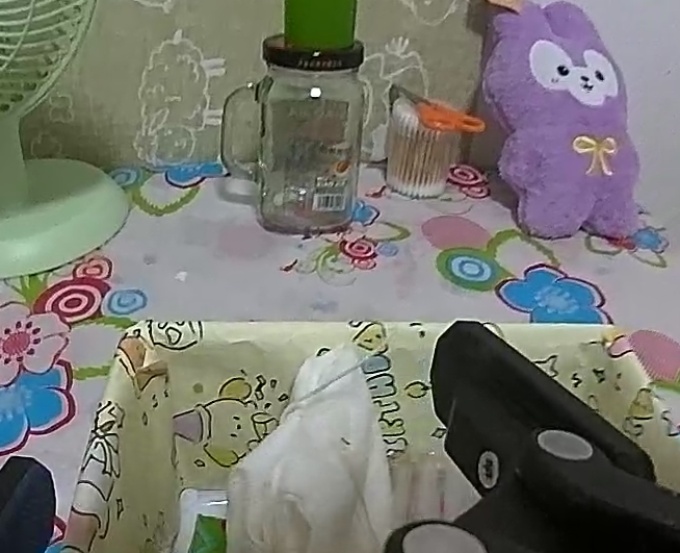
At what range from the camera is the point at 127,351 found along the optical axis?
207mm

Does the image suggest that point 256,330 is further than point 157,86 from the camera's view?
No

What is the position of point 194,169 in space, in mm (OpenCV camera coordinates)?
(-130, -97, 563)

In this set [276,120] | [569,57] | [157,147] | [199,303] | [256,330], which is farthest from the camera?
[157,147]

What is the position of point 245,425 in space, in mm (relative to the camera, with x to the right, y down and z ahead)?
(-36, 57, 241)

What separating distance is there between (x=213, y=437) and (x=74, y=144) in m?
0.41

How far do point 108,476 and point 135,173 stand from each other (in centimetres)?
42.6

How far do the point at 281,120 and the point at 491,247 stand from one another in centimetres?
18.6

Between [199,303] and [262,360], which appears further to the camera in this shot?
[199,303]

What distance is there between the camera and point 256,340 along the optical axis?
0.22 m

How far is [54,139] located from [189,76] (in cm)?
14.0

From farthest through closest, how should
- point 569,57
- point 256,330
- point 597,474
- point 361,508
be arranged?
1. point 569,57
2. point 256,330
3. point 361,508
4. point 597,474

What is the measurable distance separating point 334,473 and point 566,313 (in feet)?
0.95

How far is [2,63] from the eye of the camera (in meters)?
0.31

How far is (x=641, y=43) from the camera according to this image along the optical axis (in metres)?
0.59

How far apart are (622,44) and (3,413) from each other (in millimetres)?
634

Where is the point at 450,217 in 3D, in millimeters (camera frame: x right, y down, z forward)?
(91, -49, 521)

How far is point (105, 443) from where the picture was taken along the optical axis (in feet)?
0.57

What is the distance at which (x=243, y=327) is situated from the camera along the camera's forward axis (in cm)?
22.4

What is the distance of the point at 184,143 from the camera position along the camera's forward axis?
570 mm

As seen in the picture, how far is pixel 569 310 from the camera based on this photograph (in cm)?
42.3

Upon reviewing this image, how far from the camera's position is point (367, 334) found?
0.753 ft

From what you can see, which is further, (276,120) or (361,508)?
(276,120)
